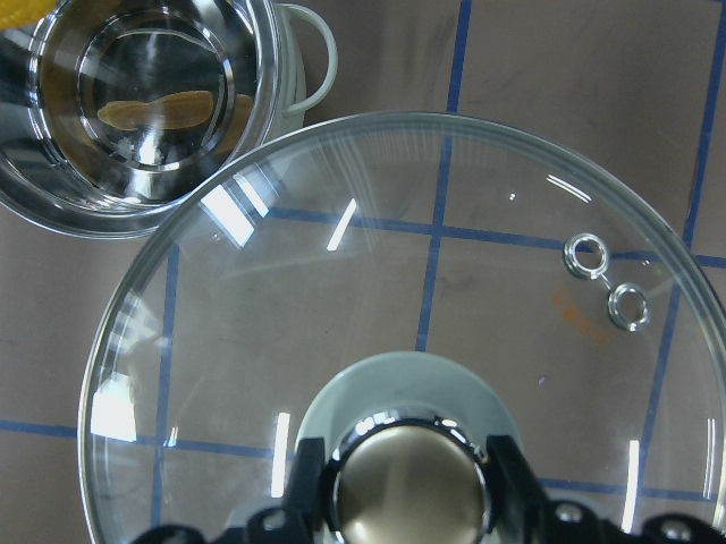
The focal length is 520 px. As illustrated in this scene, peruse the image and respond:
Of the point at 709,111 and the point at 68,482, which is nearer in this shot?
the point at 709,111

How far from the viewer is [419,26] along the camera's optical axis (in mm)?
467

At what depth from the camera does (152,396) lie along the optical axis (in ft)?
0.720

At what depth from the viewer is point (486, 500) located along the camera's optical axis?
5.21 inches

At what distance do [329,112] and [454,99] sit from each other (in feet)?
0.374

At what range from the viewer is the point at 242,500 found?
0.809 feet

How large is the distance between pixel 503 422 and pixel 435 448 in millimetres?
33

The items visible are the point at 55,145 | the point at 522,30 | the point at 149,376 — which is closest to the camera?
the point at 149,376

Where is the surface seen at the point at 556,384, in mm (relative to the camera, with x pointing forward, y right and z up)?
(508, 181, -113)

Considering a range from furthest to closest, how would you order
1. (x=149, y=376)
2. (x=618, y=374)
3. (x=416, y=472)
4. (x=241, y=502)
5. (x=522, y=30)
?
(x=618, y=374) > (x=522, y=30) > (x=241, y=502) > (x=149, y=376) > (x=416, y=472)

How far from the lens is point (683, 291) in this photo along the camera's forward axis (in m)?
0.195

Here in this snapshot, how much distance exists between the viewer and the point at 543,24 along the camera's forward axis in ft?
1.532

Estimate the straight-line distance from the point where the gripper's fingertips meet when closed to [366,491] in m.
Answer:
0.029

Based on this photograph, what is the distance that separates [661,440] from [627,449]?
0.032 m

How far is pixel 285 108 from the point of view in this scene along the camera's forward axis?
0.362 meters

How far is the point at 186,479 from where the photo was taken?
22.7 cm

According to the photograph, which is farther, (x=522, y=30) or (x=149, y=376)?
(x=522, y=30)

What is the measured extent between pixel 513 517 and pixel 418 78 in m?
0.415

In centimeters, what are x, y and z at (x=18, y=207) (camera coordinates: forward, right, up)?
(35.7, -24.0, 4.1)

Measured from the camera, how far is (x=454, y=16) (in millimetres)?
466

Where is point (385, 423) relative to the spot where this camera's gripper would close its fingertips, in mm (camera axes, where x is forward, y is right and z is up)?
(-19, -7, 18)

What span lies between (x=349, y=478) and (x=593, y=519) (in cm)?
5.8

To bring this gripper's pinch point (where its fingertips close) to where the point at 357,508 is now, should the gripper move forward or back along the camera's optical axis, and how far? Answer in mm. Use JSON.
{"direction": "back", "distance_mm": 27}

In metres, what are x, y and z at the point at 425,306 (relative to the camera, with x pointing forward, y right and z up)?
(0.493, 0.053, -0.036)

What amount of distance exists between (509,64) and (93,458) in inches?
17.32

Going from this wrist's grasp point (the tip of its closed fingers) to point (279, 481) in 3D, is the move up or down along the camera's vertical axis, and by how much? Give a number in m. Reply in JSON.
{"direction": "down", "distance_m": 0.046}

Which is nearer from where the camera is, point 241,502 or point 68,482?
point 241,502
